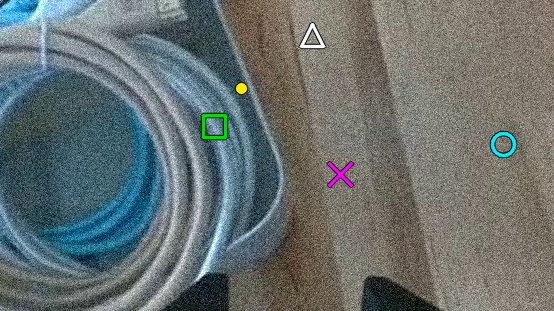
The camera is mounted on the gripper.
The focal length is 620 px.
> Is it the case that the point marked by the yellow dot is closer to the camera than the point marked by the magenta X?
Yes.
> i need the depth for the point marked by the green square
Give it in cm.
25.9 cm.
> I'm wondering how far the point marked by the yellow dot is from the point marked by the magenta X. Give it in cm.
8.1 cm.
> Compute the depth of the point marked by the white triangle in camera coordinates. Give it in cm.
35.5 cm.
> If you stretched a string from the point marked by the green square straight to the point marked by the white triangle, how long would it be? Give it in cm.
12.0 cm.
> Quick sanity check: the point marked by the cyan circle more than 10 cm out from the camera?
Yes.
